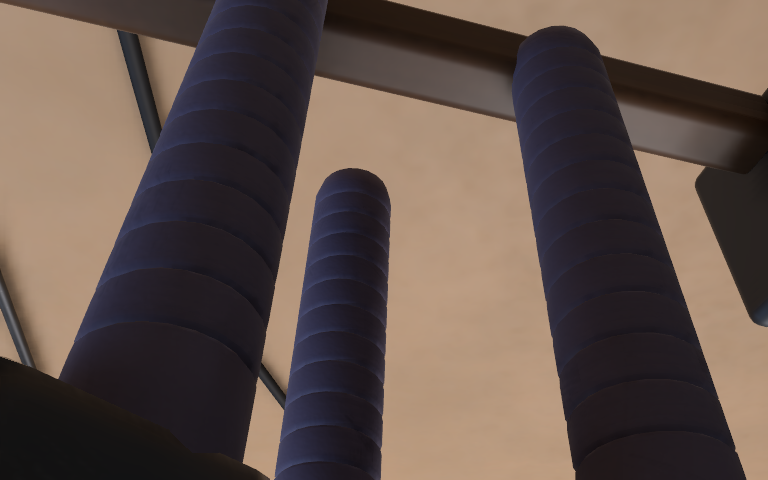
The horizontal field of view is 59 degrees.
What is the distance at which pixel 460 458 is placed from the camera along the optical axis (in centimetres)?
117.8

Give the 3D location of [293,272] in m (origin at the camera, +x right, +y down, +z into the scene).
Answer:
(-0.110, 0.040, 0.830)

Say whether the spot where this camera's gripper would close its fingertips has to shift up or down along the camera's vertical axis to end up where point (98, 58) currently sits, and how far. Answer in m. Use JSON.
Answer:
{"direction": "up", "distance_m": 0.132}

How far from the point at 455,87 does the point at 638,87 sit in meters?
0.034

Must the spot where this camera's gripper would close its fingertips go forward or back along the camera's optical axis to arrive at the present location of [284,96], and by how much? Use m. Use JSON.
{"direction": "back", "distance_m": 0.052}

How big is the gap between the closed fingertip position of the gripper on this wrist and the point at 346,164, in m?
0.568

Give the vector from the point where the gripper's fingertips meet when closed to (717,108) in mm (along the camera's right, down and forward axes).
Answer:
(61, 8, -7)

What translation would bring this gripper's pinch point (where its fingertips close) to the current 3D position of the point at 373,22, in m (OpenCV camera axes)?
(-0.004, -0.005, -0.018)

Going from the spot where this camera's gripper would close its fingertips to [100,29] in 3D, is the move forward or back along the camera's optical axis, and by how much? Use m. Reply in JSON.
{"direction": "forward", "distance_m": 0.461}

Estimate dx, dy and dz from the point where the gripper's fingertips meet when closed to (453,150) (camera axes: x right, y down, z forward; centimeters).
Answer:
(6.7, -5.6, 54.7)

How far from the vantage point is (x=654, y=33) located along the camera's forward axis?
1.914ft

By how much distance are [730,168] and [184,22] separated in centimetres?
10.8

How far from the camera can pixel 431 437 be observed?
1.126 m

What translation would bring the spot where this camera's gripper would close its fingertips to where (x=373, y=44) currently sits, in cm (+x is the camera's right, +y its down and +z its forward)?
(-0.5, -0.1, -1.8)

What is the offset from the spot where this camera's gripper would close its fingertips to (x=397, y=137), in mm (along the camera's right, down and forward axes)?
(11, -68, 537)

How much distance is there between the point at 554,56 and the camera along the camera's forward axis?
4.53 inches

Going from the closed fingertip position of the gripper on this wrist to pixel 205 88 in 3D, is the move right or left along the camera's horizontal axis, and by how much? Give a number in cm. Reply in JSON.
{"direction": "left", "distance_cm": 2.4}

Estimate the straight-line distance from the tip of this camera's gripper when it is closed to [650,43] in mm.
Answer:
526

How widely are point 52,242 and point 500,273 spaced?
0.533 m

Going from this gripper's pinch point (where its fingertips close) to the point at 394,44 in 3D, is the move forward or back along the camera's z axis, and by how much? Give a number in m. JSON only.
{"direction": "back", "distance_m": 0.018}
